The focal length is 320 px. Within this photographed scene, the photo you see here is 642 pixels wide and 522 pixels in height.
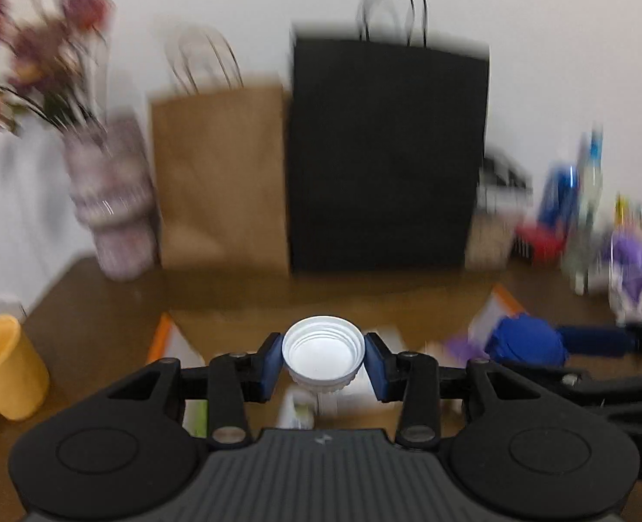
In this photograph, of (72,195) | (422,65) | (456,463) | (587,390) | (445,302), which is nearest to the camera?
(456,463)

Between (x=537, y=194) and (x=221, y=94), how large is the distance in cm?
59.2

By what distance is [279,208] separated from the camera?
0.428m

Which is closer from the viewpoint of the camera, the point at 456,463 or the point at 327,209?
the point at 456,463

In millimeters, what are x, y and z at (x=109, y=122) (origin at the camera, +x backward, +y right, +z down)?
(-328, -279, -182)

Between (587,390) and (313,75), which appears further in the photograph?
(313,75)

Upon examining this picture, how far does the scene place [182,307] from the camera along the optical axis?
386 millimetres

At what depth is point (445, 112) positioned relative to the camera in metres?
0.348

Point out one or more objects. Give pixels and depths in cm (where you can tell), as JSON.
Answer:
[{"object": "brown paper bag", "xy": [221, 175], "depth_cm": 41.7}, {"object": "white screw lid", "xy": [324, 355], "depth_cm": 13.9}, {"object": "brown wooden table", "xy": [110, 293], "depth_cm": 40.5}, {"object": "black paper bag", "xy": [387, 158], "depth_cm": 37.8}, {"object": "yellow mug", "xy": [9, 364]}]

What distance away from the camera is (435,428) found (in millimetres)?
61

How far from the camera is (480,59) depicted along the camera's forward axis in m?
0.312

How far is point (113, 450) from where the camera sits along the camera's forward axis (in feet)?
0.151

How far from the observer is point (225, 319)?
27.6 centimetres

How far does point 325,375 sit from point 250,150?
347mm

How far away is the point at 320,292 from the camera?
16.70 inches

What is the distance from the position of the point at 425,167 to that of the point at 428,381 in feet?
1.154

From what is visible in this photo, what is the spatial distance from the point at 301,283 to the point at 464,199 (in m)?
0.252

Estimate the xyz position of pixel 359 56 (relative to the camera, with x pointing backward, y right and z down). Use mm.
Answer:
(-319, 44, -238)
